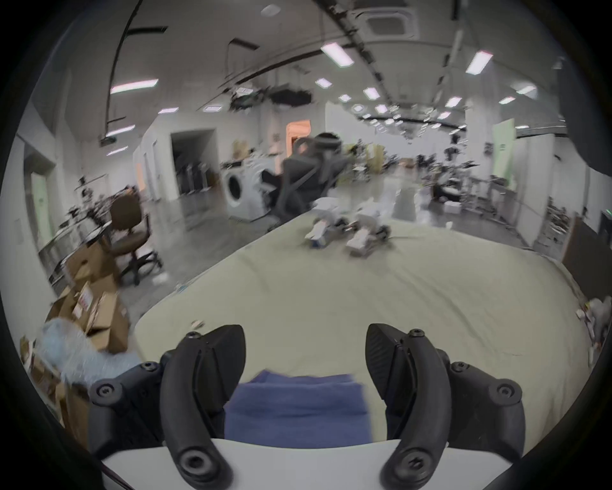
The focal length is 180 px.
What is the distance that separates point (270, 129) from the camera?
6.303 m

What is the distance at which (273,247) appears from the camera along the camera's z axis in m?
0.773

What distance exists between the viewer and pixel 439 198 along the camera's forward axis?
3.060 meters

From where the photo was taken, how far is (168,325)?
1.242 ft

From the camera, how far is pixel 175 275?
141.5 centimetres

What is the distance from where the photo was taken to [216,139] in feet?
17.503

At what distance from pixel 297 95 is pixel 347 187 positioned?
13.845 feet

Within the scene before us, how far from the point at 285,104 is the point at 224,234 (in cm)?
640.6

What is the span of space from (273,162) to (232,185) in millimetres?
661

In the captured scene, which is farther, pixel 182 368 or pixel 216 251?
pixel 216 251

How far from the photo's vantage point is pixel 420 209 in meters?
2.799

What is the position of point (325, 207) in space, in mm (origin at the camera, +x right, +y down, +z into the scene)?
(78, -161, 749)

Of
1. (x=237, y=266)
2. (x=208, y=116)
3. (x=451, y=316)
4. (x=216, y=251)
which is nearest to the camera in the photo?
(x=451, y=316)

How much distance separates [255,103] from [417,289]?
321.36 inches

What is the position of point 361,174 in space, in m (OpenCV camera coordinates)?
(1.685, -2.201, 5.141)

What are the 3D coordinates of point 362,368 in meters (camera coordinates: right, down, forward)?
(0.112, 0.247, 0.296)

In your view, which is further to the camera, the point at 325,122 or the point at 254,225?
the point at 325,122

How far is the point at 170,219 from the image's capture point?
9.975 feet

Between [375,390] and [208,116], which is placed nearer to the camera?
[375,390]

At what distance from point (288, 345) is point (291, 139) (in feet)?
24.993

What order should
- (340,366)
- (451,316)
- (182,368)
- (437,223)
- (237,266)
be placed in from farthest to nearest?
(437,223), (237,266), (451,316), (340,366), (182,368)

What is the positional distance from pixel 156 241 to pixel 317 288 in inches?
113.05

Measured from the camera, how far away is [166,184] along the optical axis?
470.7 cm
